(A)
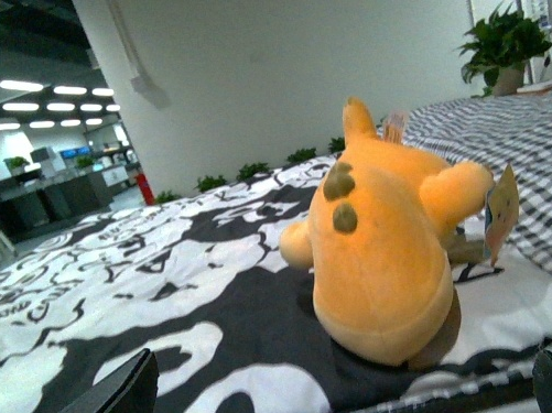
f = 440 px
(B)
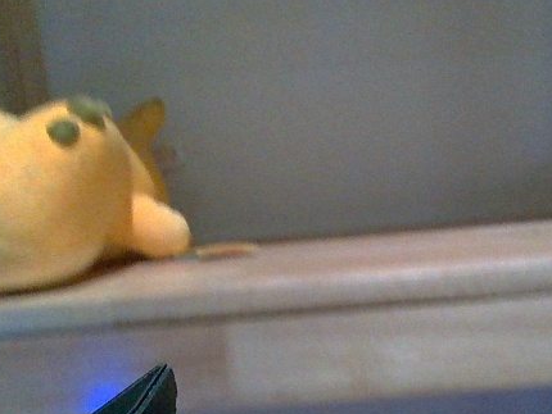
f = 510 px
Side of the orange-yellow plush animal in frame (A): right.
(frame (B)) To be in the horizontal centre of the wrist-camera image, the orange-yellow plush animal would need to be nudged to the right.
